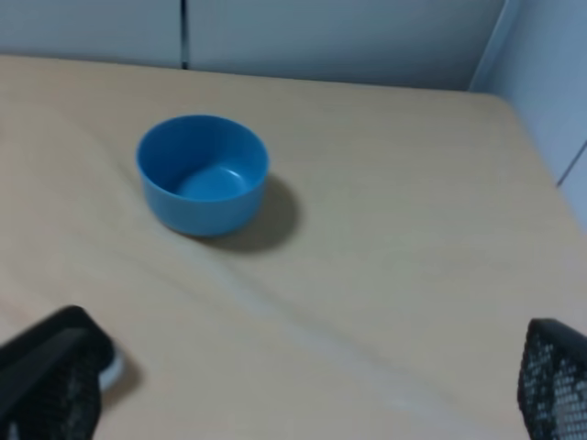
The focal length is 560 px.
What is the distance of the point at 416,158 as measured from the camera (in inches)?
23.74

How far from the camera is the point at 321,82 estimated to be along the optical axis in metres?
0.674

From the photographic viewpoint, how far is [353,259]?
1.620 feet

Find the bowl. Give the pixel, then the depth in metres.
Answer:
(202, 174), 0.535 metres

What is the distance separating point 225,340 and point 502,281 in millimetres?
252

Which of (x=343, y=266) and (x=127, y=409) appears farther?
(x=343, y=266)

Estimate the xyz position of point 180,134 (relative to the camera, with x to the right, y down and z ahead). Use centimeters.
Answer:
(-10.5, -7.9, 51.2)

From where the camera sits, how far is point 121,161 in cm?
53.5

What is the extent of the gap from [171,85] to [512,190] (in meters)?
0.385

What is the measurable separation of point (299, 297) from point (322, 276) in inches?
1.21

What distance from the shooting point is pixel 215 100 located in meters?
0.621

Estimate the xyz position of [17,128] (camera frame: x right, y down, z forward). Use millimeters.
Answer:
(-268, -89, 545)

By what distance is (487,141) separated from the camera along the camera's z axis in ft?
2.098

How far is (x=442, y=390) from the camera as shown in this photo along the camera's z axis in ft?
1.379

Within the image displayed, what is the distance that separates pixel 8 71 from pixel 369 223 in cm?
41.5

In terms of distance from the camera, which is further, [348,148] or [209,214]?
[348,148]

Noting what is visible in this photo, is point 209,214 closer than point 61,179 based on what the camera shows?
Yes

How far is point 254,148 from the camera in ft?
1.673
